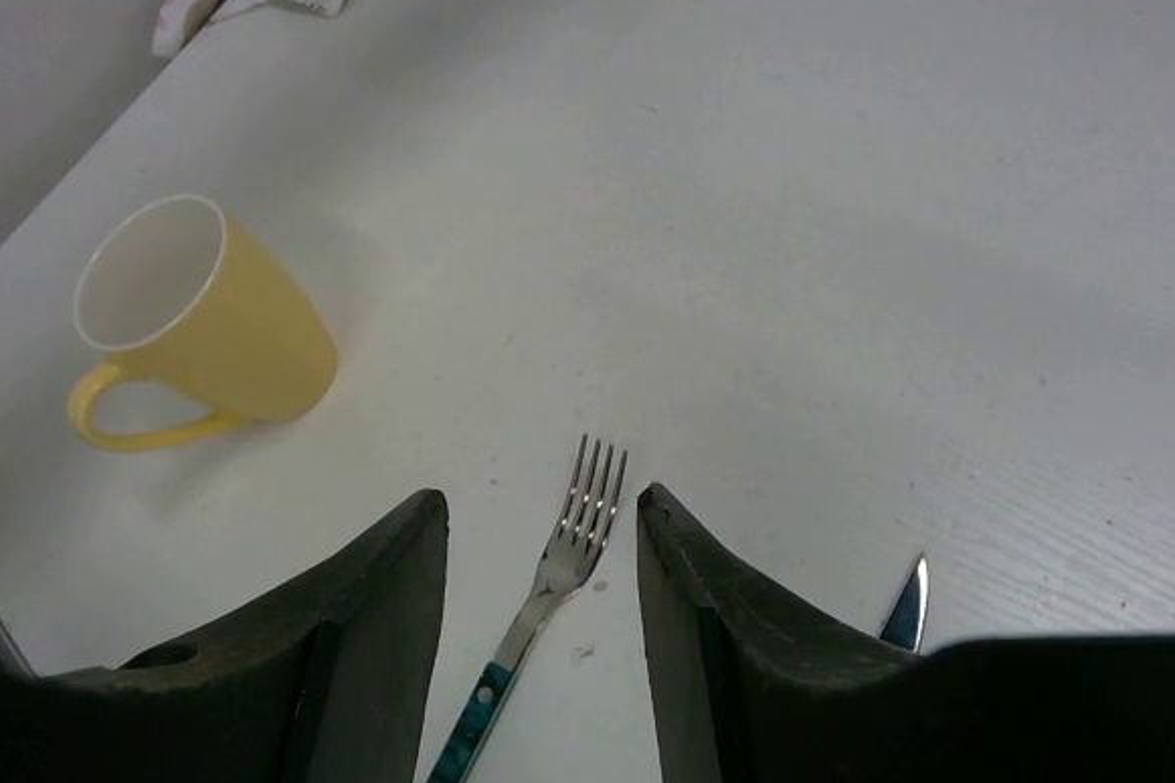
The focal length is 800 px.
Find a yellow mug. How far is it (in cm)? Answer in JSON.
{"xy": [237, 346], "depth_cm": 35.1}
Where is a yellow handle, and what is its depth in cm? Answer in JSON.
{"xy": [108, 375], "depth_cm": 33.9}
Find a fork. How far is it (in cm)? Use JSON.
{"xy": [579, 537], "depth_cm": 33.3}
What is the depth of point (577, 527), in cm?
33.6
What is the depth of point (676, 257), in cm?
37.4
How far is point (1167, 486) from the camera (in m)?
0.267
